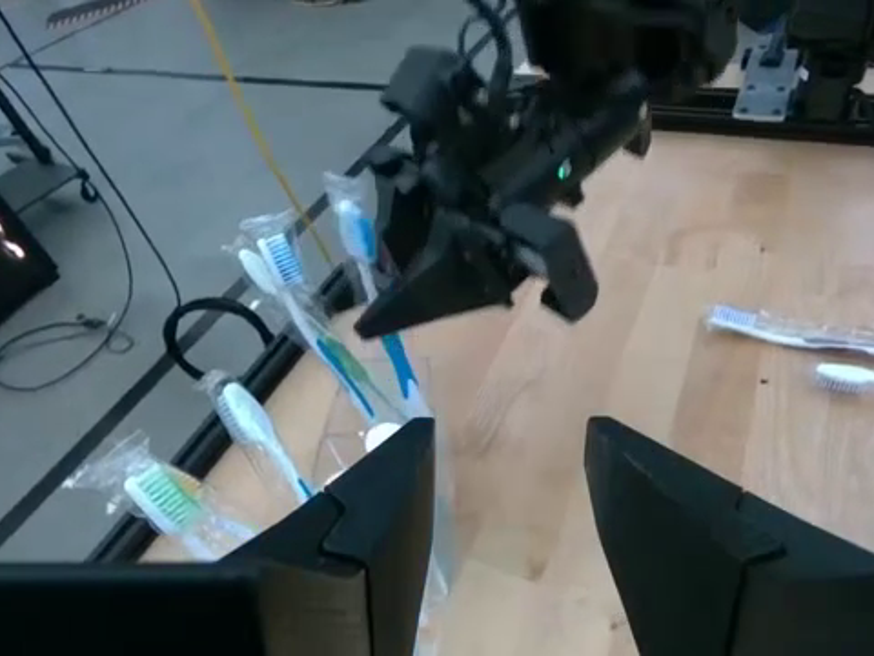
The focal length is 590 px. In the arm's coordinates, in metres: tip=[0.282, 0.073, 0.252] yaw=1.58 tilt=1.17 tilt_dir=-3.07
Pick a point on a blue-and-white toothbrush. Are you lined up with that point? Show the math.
Blue-and-white toothbrush: pixel (357, 230)
Spot straight below the gripper: below the image
Offset right in the image ≈ -0.074 m
Offset up in the image ≈ 0.204 m
Image right, in the arm's axes = (cos(yaw), sin(yaw)) = (cos(1.58), sin(1.58)) = (-0.009, 1.000)
Image up, in the arm's axes = (-sin(yaw), cos(yaw)) = (-1.000, -0.009)
Move = offset right × image right + offset up × image up = -0.074 × (-0.009, 1.000) + 0.204 × (-1.000, -0.009) = (-0.203, -0.076) m
Goal = tip + move = (0.282, 0.073) + (-0.203, -0.076) = (0.079, -0.003) m
Length of the move = √((-0.203)² + (-0.076)²) = 0.217 m
Lined up (within 0.02 m)? 0.217 ≥ 0.02, so no
